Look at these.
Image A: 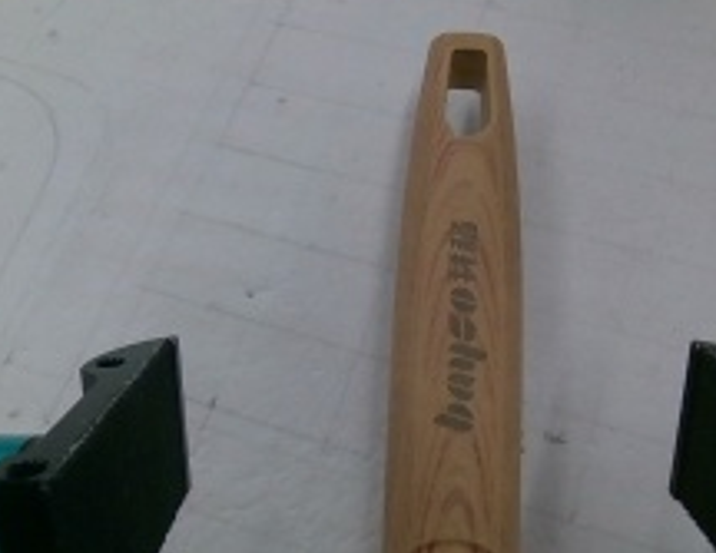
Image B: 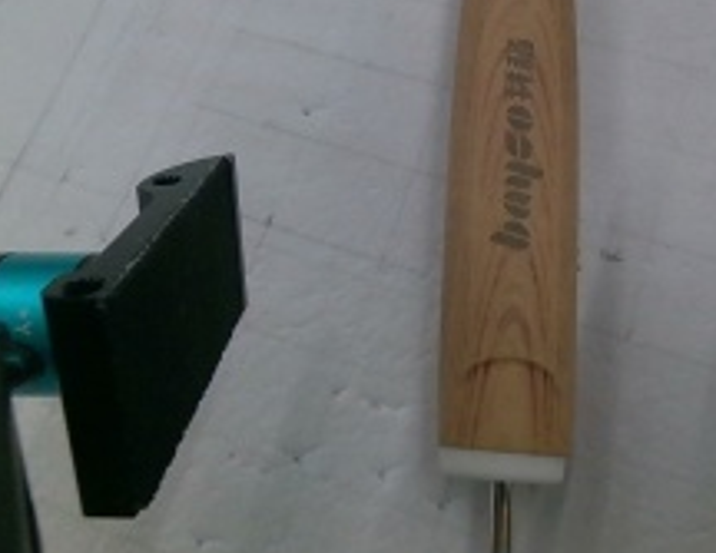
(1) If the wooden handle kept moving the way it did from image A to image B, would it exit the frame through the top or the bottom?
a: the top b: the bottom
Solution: a
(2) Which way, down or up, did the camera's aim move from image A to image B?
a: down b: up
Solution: a
